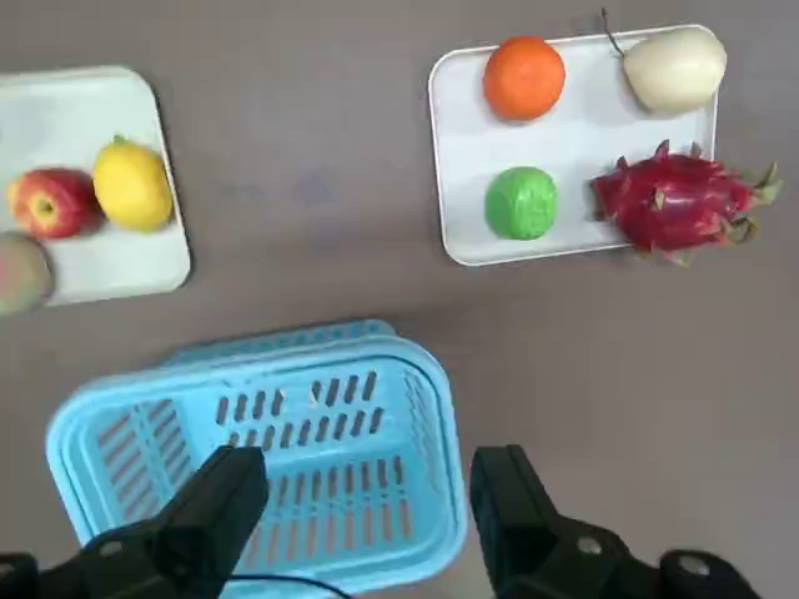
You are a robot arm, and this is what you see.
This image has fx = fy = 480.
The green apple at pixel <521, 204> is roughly 76 mm across.
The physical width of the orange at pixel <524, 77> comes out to 74 mm.
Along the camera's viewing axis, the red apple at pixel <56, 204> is 435 mm out.
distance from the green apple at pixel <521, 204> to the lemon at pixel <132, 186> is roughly 360 mm
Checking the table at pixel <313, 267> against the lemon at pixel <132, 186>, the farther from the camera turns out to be the table.
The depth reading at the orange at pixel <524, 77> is 426 mm.
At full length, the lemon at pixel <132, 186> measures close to 90 mm.
